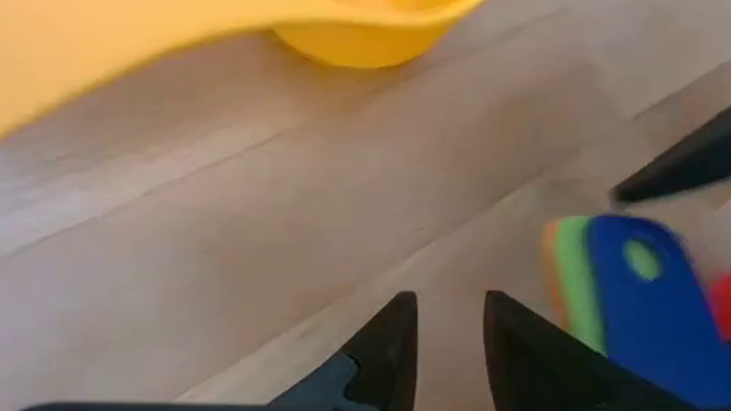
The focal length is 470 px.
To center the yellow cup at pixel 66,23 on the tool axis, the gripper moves 72 mm left and 62 mm up.
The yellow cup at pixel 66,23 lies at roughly 84 mm from the camera.
